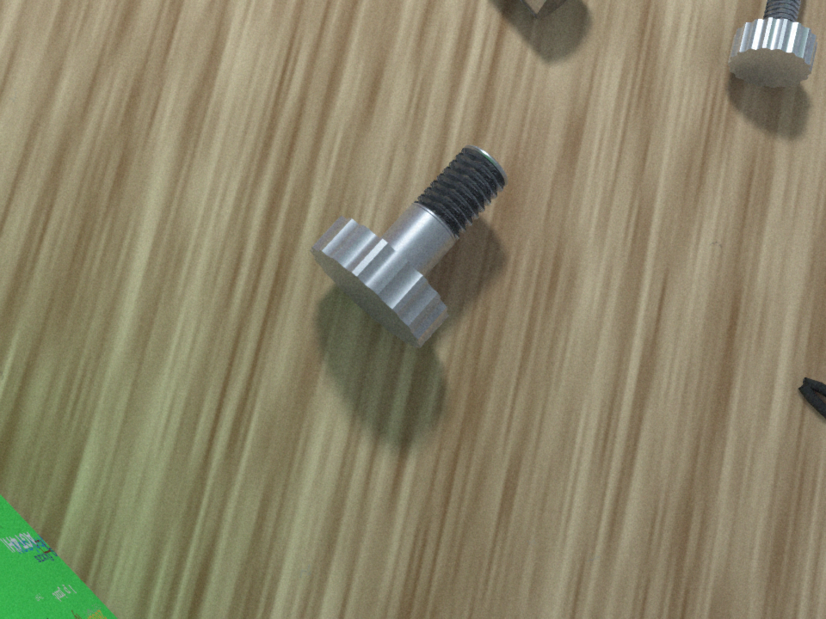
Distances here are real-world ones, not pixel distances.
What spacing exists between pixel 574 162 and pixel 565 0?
0.062m

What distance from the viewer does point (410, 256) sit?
0.947ft

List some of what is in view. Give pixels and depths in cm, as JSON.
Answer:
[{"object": "bolt", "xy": [414, 239], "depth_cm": 28.9}]

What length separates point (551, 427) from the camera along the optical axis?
1.041 ft

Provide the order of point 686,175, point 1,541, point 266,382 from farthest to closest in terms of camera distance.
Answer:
point 686,175, point 266,382, point 1,541

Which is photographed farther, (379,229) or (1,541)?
(379,229)

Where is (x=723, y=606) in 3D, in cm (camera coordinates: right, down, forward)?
(10.7, 10.2, 31.3)

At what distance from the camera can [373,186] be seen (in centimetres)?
32.6

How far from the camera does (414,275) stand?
27.6 cm

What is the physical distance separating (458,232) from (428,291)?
2.9 centimetres

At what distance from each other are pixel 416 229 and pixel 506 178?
0.118ft

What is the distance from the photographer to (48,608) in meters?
0.256

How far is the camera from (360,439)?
31.1cm

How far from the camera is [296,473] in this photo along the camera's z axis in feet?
1.010

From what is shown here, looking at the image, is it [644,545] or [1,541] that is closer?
[1,541]

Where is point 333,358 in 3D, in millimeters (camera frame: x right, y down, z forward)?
(-28, 17, 315)

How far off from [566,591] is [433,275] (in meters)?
0.118

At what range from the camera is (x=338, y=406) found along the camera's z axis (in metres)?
0.313
